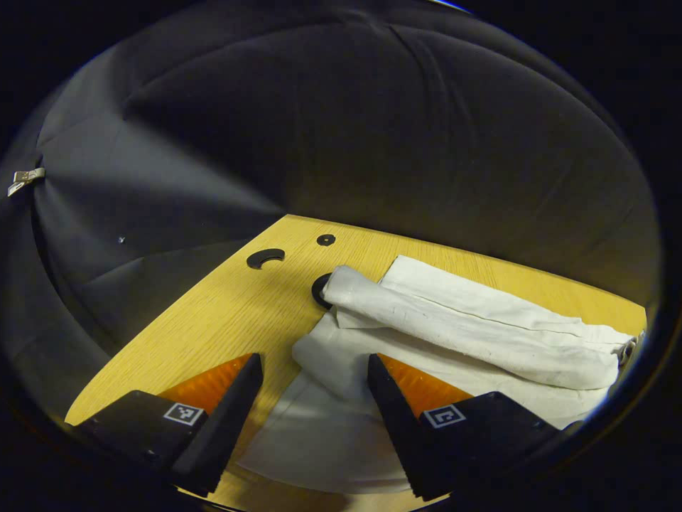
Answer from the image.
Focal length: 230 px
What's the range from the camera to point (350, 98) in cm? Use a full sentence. The range from the camera to point (350, 98) is 15.2 cm.
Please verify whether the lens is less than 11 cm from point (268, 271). No
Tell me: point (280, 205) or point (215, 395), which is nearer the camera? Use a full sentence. Of point (280, 205) and point (215, 395), nearest the camera position is point (215, 395).
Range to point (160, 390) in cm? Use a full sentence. The distance from the camera to point (160, 390) is 9.7 cm.
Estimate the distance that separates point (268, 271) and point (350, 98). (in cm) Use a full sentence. The straight-line distance between point (268, 271) and point (350, 98) is 20.6 cm.
